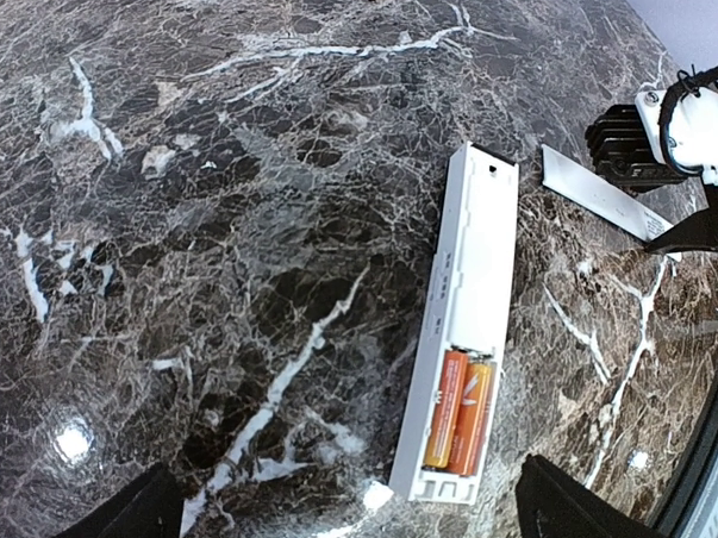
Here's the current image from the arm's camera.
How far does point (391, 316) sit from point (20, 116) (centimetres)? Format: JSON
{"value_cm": 19.4}
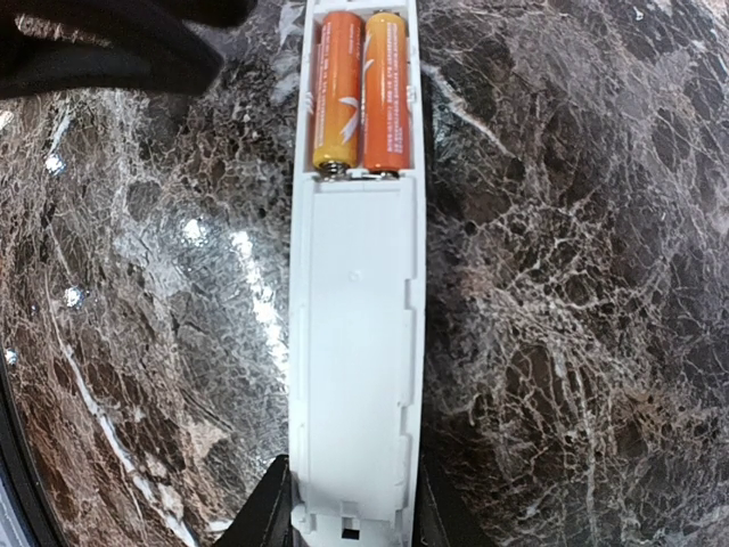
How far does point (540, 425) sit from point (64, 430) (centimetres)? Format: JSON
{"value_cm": 18.4}
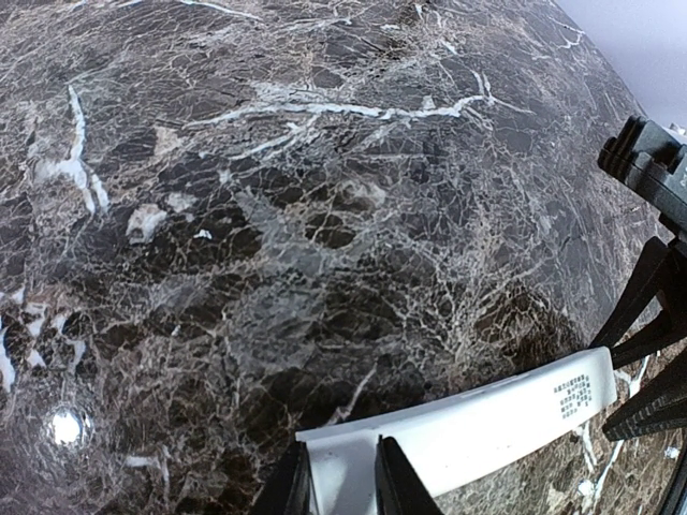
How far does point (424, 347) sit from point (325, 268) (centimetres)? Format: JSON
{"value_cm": 5.0}
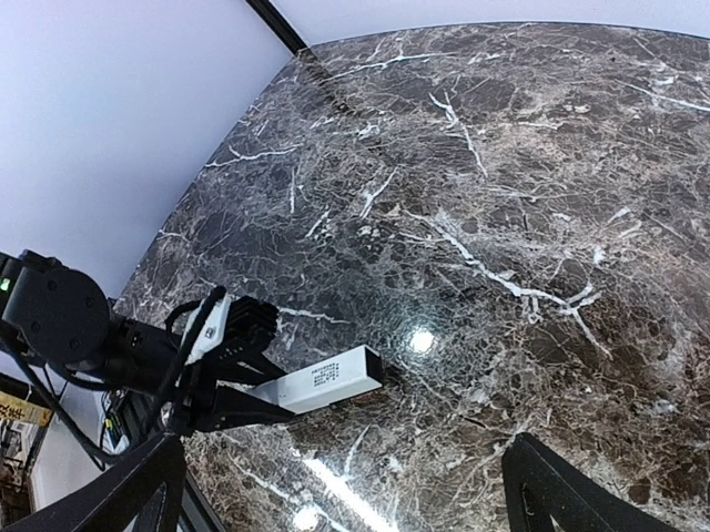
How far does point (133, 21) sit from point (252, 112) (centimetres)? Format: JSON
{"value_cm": 32.6}
